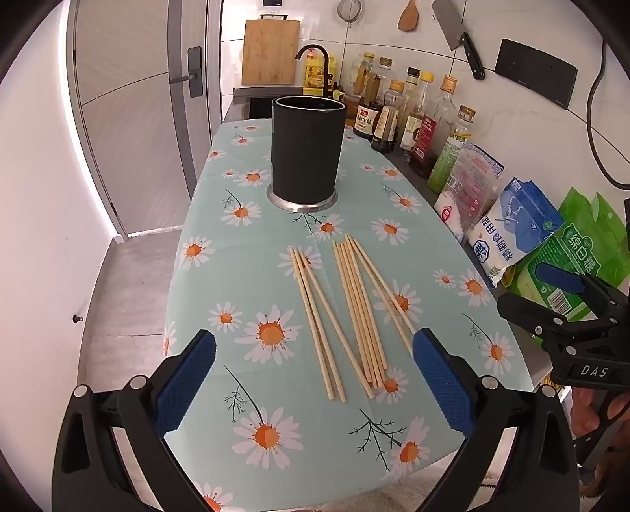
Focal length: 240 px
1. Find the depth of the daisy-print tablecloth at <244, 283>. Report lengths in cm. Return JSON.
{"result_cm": 27.8}
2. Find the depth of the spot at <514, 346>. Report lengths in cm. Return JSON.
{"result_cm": 24.4}
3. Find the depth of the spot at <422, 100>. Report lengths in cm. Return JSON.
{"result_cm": 43.5}
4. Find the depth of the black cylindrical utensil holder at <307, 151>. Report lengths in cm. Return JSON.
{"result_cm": 30.4}
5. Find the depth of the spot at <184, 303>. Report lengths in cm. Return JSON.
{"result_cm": 25.1}
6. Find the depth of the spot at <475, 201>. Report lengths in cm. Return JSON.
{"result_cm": 32.3}
